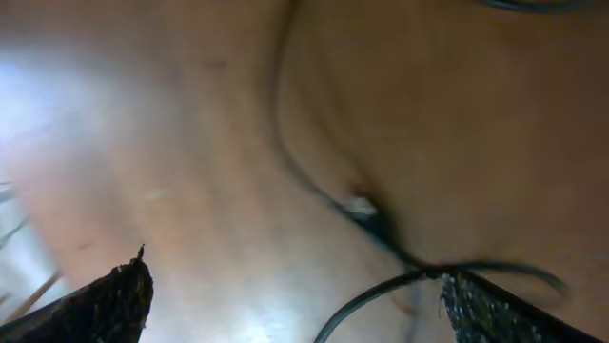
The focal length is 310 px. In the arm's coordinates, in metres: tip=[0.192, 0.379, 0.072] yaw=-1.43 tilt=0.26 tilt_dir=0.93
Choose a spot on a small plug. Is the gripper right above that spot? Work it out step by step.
Small plug: at (366, 210)
Going straight down, the gripper lands at: (331, 193)
Offset right in the image ≈ 0.020 m
Offset up in the image ≈ -0.008 m
Image right, in the arm's axes = (cos(yaw), sin(yaw)) = (cos(-1.43), sin(-1.43)) = (0.140, -0.990)
Image up, in the arm's axes = (-sin(yaw), cos(yaw)) = (0.990, 0.140)
Move = offset right × image right + offset up × image up = 0.020 × (0.140, -0.990) + (-0.008) × (0.990, 0.140) = (-0.005, -0.021) m
Goal = tip + move = (0.192, 0.379) + (-0.005, -0.021) = (0.187, 0.358) m
Length of the move = √((-0.005)² + (-0.021)²) = 0.022 m
Lined up (within 0.02 m)? 0.022 ≥ 0.02, so no
